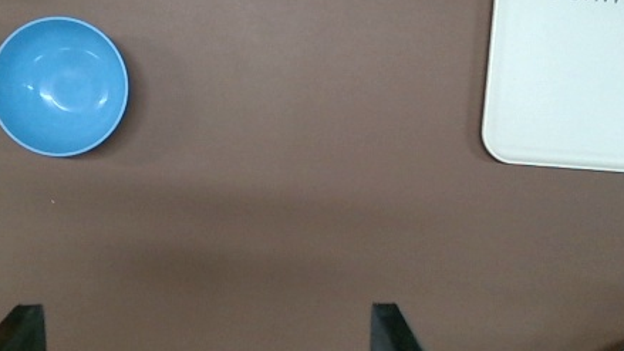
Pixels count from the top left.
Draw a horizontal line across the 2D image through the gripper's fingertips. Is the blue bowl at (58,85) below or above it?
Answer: Above
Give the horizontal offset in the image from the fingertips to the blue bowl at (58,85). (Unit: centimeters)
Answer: Left by 18.2 centimeters
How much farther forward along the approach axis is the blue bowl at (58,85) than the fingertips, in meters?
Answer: 0.407 meters
